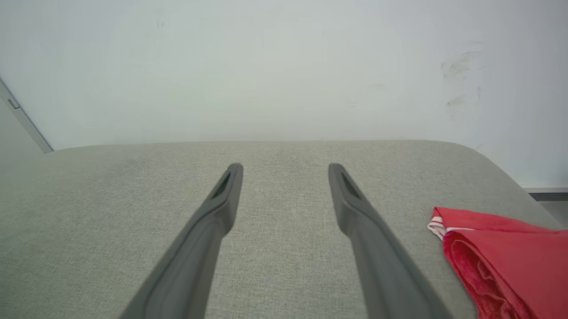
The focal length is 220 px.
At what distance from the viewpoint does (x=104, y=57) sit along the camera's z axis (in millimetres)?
605

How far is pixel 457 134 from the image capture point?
2.020ft

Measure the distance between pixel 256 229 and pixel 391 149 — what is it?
1.039 ft

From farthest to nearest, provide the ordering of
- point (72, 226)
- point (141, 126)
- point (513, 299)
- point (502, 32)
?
point (141, 126) > point (502, 32) > point (72, 226) > point (513, 299)

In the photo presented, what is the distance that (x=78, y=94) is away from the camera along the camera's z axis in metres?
0.682

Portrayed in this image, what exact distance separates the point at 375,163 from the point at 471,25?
1.376ft

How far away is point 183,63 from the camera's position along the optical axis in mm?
589

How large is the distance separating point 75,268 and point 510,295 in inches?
17.86

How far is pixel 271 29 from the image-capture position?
52.3 centimetres

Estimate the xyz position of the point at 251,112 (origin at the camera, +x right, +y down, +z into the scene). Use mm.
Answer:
(-93, -133, 645)

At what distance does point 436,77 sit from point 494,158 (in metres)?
0.350

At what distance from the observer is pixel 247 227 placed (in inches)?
11.10

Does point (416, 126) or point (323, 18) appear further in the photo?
point (416, 126)

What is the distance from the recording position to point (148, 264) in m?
0.251

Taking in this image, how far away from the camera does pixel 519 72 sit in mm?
510

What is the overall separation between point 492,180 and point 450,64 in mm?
328

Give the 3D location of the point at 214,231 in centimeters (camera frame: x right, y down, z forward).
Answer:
(-2.4, 2.6, 7.4)

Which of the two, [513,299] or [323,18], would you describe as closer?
[513,299]

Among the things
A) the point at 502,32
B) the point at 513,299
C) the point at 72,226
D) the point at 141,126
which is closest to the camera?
the point at 513,299

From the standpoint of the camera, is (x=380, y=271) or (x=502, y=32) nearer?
(x=380, y=271)

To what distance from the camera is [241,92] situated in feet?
2.022

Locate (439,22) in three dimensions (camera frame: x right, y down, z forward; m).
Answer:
(0.359, -0.308, 0.478)

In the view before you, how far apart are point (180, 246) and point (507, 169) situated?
3.145 feet
